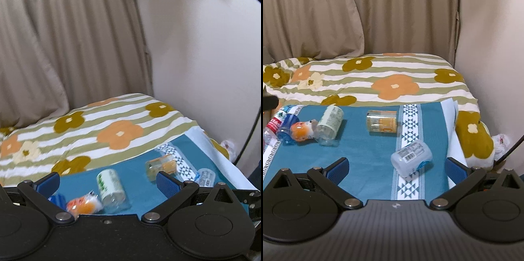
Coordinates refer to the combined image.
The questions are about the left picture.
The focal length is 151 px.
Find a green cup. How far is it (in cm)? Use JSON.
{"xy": [112, 186], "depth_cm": 36.2}
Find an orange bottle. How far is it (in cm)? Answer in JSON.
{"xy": [84, 205], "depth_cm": 34.0}
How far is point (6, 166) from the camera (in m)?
0.889
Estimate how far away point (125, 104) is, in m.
1.223
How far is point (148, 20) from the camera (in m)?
0.964
